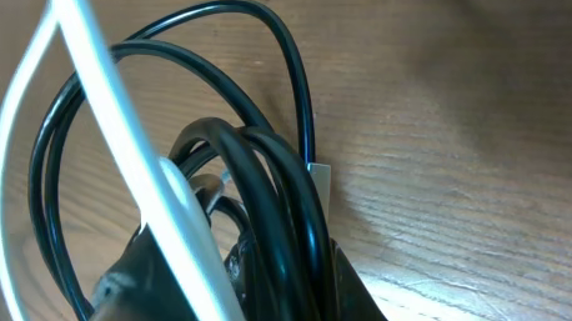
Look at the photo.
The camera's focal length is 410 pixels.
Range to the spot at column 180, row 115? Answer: I'd estimate 25.2 centimetres.
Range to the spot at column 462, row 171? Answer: The camera is 17.5 centimetres from the spot at column 462, row 171.
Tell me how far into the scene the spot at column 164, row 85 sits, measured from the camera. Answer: Roughly 25.9 centimetres.
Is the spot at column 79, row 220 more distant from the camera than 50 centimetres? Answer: No.
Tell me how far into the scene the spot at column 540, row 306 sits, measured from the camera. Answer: The camera is 16.1 centimetres from the spot at column 540, row 306.
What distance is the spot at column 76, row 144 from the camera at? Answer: Approximately 30.1 centimetres.
